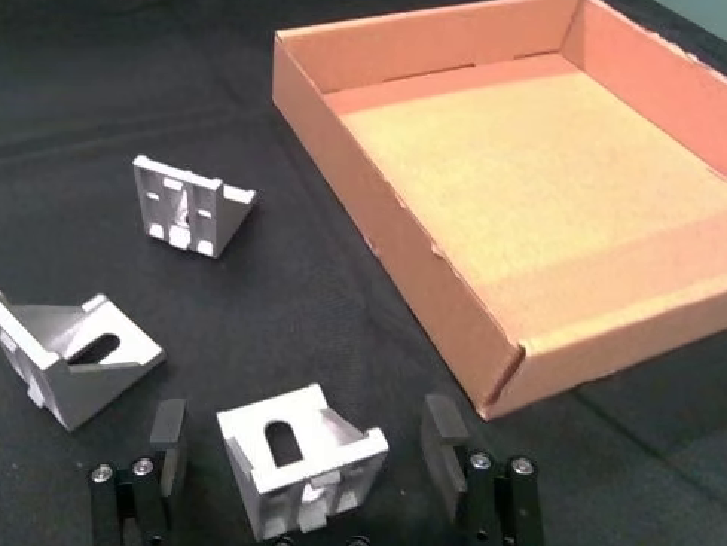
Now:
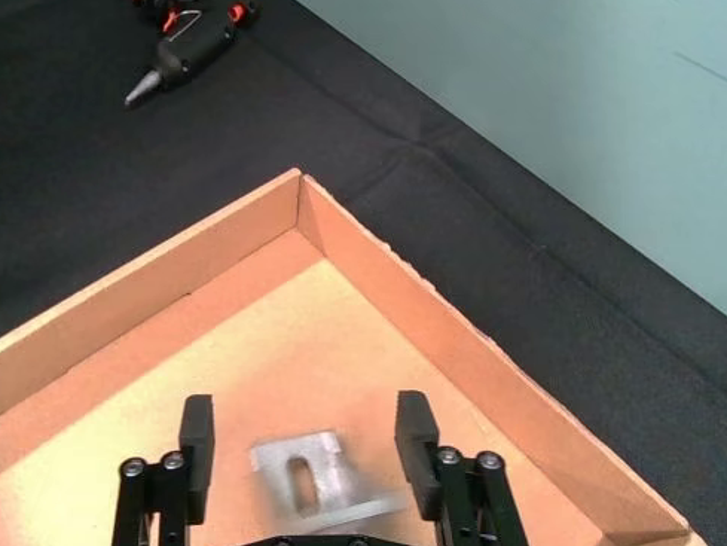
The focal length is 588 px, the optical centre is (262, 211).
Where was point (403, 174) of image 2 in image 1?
hidden
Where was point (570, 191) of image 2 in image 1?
out of view
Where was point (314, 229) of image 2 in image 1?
[579, 48]
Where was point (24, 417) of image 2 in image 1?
[354, 95]
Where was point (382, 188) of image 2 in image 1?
hidden
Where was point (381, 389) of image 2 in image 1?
[630, 142]
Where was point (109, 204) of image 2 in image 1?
hidden
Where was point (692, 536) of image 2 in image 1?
out of view
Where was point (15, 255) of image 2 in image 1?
hidden
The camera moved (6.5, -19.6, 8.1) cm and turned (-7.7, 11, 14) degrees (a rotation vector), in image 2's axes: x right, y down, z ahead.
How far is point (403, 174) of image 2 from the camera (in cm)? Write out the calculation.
In image 1: hidden, so can't triangulate
Depth by eye ≈ 32.7 cm
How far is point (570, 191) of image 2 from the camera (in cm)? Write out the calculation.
In image 1: out of view, so can't triangulate
Depth by eye ≈ 65.4 cm
